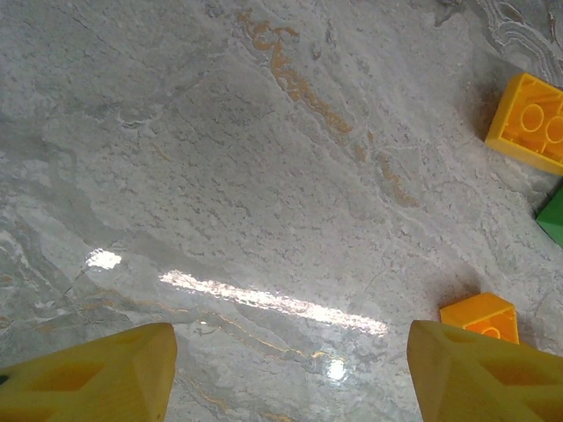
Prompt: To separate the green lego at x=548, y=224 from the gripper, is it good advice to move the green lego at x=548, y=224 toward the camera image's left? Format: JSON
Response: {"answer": "no"}

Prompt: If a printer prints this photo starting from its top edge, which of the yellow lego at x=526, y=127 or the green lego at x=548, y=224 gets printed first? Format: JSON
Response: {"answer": "the yellow lego"}

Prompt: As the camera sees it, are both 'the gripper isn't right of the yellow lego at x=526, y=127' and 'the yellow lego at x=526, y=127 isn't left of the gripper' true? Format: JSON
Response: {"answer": "yes"}

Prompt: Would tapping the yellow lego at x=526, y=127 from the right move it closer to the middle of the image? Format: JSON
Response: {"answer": "yes"}

